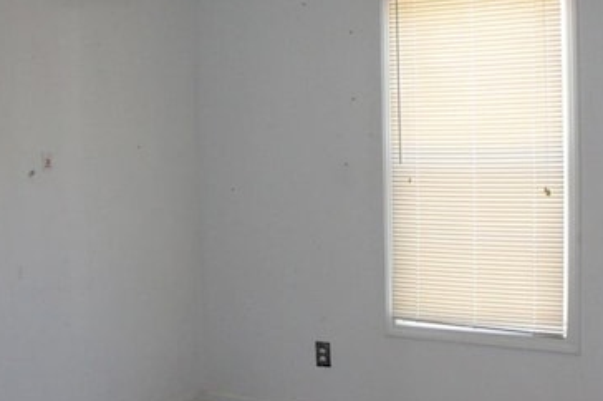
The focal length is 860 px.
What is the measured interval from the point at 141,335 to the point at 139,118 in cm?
110

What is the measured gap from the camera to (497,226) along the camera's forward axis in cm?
388

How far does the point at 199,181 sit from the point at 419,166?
4.32 feet

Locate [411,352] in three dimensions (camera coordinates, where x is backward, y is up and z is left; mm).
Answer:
(-4121, -731, -532)

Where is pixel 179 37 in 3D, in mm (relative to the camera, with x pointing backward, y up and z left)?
(-4605, 875, 650)

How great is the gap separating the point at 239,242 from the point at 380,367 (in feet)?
3.33

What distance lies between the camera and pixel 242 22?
4522mm

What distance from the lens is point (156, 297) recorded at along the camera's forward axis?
4.50 meters

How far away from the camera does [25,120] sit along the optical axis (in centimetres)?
378

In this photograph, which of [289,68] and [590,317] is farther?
[289,68]

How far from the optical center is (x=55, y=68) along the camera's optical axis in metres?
3.91

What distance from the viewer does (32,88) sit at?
381cm

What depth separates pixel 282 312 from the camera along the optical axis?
449 centimetres

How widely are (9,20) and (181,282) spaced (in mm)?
1653

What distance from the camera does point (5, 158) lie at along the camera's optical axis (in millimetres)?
3702

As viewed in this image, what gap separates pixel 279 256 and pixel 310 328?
16.1 inches

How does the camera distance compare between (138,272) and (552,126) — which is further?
(138,272)

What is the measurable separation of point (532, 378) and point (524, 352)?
12 centimetres

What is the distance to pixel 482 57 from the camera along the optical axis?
384 centimetres

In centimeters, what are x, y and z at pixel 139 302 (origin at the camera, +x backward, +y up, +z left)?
(-441, -52, 82)
